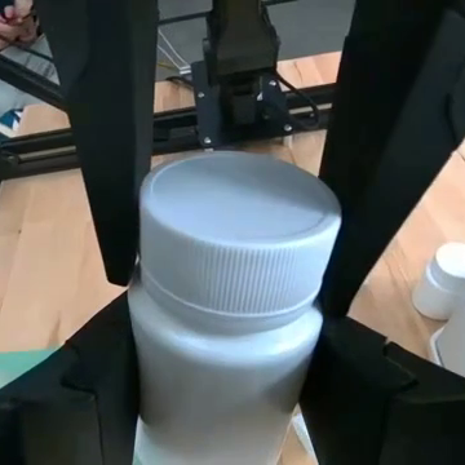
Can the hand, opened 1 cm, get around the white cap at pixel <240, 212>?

no

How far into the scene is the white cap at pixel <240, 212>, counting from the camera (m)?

0.070 m

